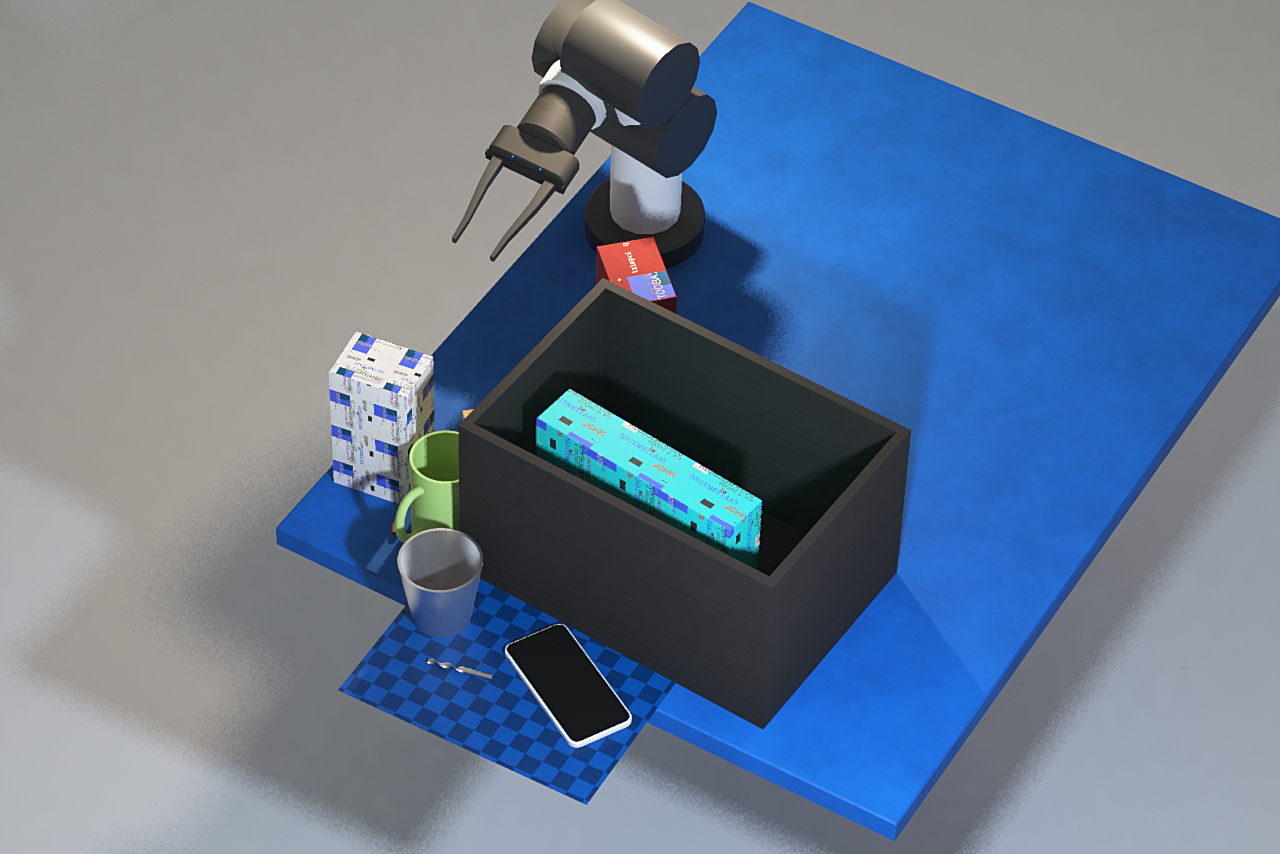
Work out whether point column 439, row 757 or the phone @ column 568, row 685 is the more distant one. Farther: point column 439, row 757
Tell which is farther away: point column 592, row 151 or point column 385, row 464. That's point column 592, row 151.
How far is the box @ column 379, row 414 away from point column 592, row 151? Estimated: 147 cm.
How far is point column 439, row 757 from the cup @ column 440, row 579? Around 72 cm, point to point.
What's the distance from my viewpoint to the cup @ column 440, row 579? It's 431 cm away.
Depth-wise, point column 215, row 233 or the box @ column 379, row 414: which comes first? The box @ column 379, row 414 is the nearer one.
